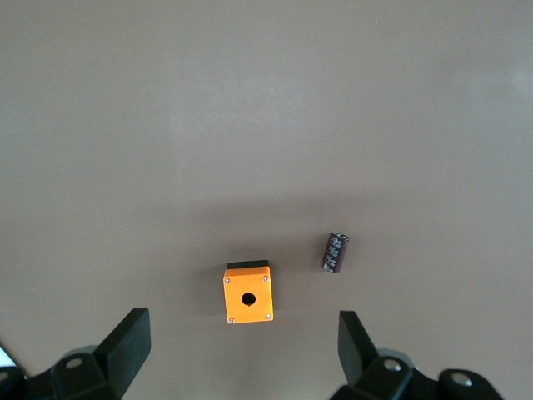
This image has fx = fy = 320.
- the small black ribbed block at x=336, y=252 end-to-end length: 0.064 m
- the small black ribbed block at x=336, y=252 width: 0.034 m
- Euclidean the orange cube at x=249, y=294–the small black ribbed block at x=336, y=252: 0.155 m
